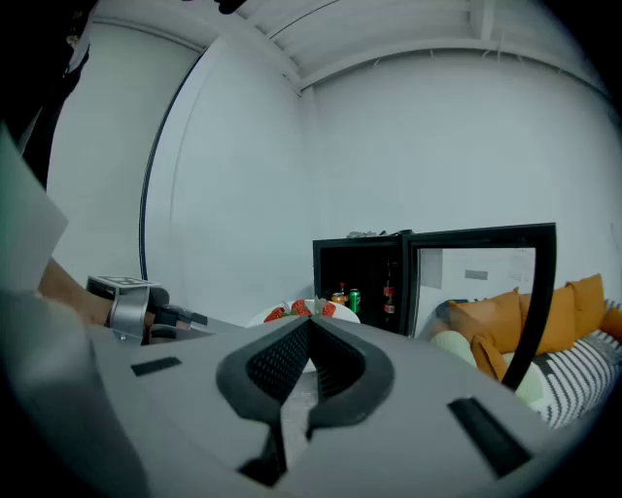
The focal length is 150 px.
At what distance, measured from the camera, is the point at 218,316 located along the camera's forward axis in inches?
21.46

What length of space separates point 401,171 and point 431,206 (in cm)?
27.0

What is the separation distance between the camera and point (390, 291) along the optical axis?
571 millimetres

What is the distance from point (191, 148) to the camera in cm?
46.4

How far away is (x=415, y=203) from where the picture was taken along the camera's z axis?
2.329ft

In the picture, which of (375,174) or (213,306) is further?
(375,174)

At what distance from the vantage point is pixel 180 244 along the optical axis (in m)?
0.452

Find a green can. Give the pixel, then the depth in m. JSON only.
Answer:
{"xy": [355, 300], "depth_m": 0.694}

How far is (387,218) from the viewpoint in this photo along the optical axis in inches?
31.89

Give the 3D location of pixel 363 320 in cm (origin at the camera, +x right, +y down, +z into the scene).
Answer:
(25.0, 35.4, 63.7)

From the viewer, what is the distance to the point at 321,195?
106.9 cm

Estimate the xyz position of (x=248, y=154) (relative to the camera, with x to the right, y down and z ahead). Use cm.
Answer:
(-34.6, -50.4, 69.0)

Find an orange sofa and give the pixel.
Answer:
(574, 305)

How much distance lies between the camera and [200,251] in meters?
0.516

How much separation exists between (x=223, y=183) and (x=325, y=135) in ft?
3.011

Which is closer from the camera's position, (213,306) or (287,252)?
(213,306)

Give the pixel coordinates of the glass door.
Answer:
(481,281)

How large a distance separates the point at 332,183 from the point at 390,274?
736 millimetres

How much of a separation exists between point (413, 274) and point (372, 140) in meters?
0.918
